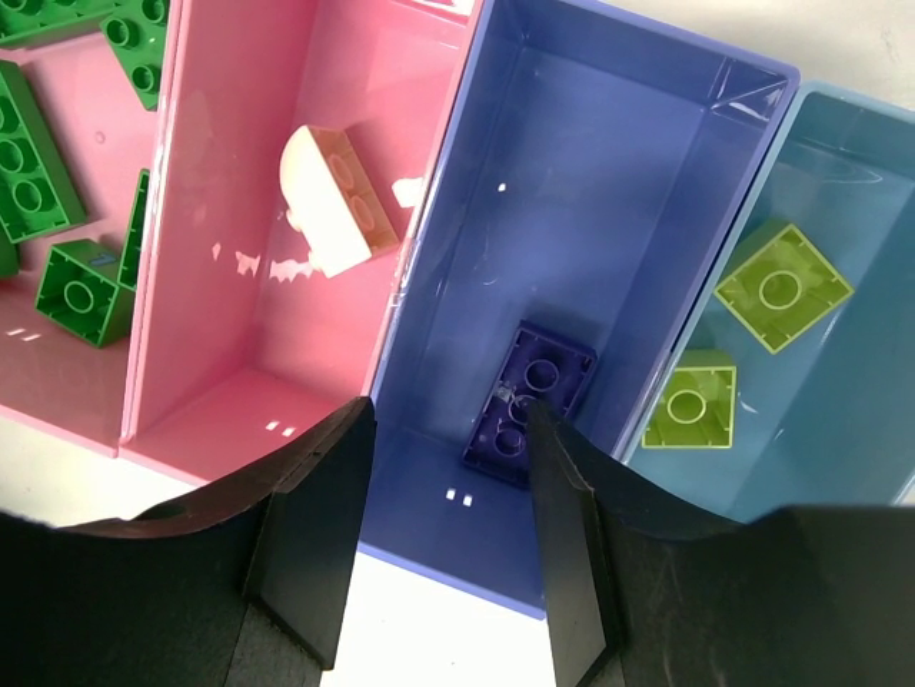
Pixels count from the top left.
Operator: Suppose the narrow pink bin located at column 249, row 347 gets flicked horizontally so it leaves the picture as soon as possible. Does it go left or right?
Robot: left
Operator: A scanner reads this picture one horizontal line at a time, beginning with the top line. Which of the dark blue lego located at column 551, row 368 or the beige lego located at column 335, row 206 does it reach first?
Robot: the beige lego
